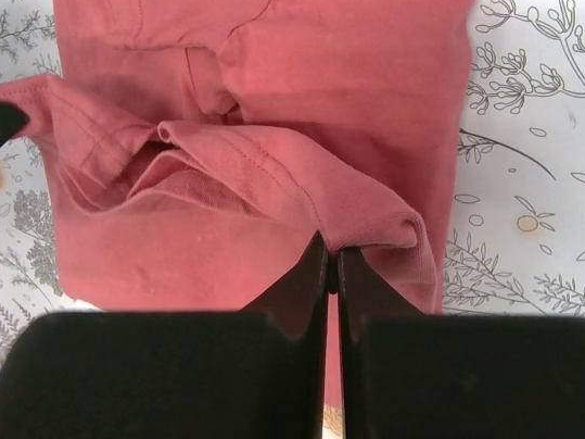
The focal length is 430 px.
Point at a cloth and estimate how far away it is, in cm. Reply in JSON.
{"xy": [258, 93], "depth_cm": 20.3}
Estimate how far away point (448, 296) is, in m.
0.217
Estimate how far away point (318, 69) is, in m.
0.193
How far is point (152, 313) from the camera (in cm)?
3.4
